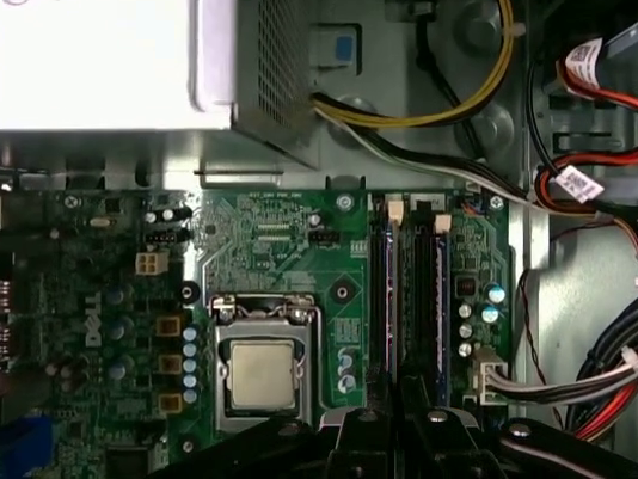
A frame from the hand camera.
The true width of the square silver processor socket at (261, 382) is 3.1 centimetres.
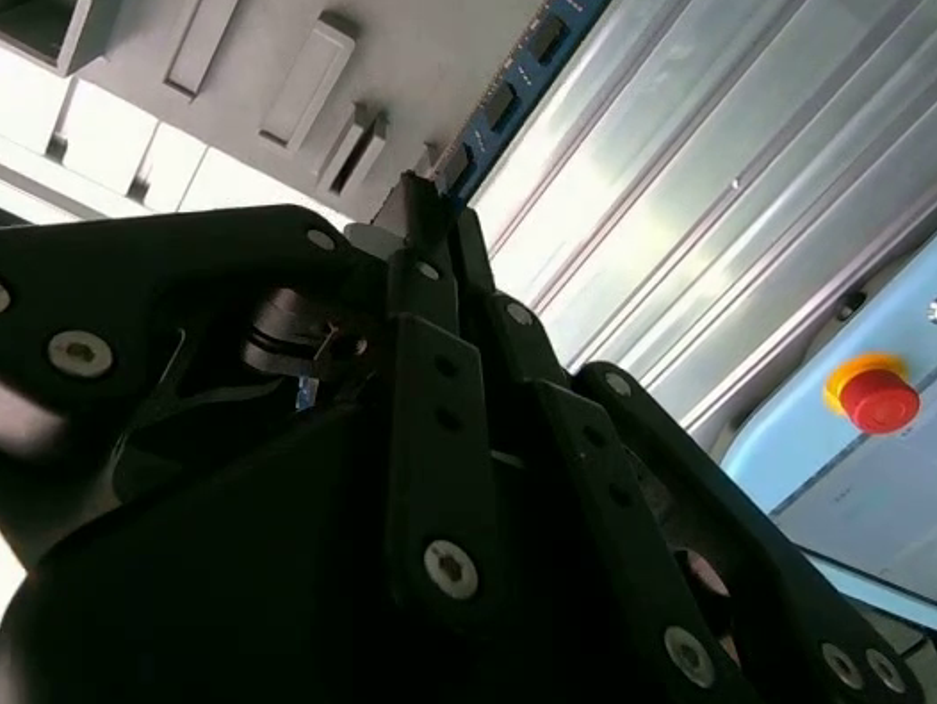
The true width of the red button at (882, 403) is 3.2 centimetres.
